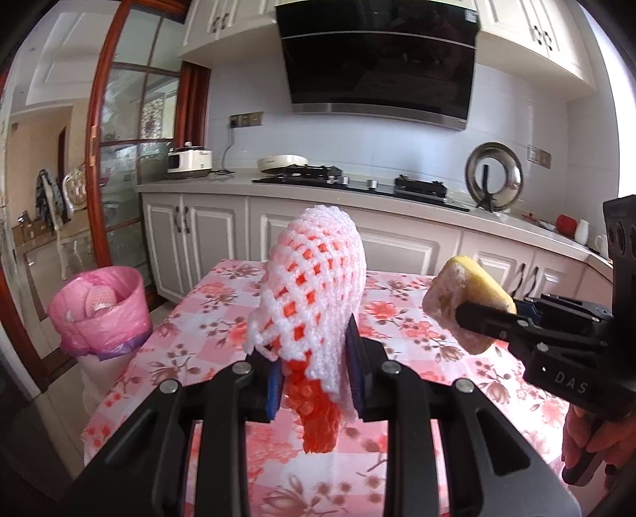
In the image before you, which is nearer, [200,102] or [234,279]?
[234,279]

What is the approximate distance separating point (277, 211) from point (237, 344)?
0.550 metres

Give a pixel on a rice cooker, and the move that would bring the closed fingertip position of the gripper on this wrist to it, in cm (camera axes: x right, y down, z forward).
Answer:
[189,159], offset (-71.2, -60.1, 101.2)

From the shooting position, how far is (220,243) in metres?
0.974

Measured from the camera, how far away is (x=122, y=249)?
1157mm

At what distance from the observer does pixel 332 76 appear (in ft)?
3.003

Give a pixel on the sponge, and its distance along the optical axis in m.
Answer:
(464, 294), 0.157 m

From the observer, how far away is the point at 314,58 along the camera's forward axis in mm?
857

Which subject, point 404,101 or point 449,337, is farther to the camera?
point 404,101

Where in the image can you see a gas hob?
(357, 183)

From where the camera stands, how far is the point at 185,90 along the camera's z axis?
1.194 metres

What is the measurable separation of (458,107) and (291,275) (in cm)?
121.4

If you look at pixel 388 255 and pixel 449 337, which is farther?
pixel 388 255

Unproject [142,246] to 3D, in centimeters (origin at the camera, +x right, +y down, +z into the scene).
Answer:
(-114.8, -10.2, 131.1)

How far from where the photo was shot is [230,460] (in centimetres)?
4.1

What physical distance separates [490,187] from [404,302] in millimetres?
912

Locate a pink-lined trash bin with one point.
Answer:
[101,313]

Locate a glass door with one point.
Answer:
(119, 159)

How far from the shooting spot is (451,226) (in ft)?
2.143

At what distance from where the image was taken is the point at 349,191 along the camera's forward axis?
2.405 feet

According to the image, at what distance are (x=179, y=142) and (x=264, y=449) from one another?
1.762 m

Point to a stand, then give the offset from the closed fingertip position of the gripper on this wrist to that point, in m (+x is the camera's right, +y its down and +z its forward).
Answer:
[486, 180], offset (0.665, -0.354, 0.628)

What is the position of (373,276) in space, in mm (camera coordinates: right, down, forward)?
(152, 39, 658)
